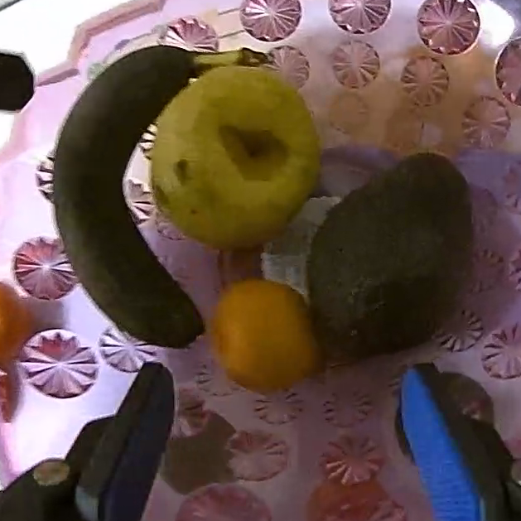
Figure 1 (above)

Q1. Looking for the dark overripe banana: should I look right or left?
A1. left

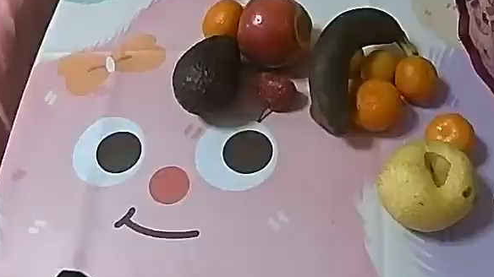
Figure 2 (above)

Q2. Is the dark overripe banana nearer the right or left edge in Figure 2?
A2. right

